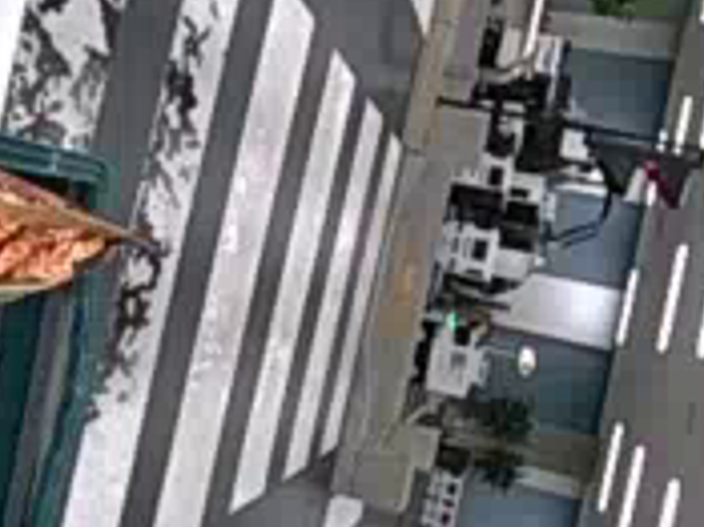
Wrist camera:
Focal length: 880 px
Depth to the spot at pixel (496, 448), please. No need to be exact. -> Roughly 1428 centimetres.
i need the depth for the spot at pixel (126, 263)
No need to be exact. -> Depth: 245 centimetres.
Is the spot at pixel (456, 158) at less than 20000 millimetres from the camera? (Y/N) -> Y.
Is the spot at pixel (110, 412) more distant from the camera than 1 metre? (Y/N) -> Y.
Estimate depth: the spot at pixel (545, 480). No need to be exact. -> It's about 1414 centimetres away.
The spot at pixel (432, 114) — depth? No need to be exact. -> 651 centimetres from the camera.
